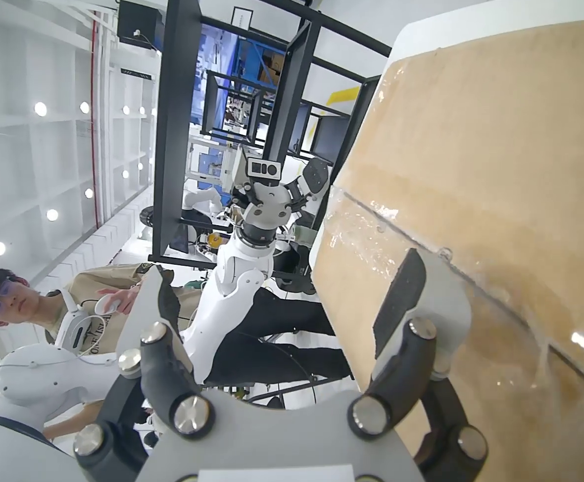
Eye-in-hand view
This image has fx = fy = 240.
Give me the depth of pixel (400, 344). Estimated at 2.6 inches.
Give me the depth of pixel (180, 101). Estimated at 27.3 inches.
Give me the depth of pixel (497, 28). Estimated at 10.2 inches.
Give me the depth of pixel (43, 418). Estimated at 13.9 inches.
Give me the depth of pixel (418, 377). Estimated at 2.4 inches.
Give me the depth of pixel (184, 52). Estimated at 25.3 inches.
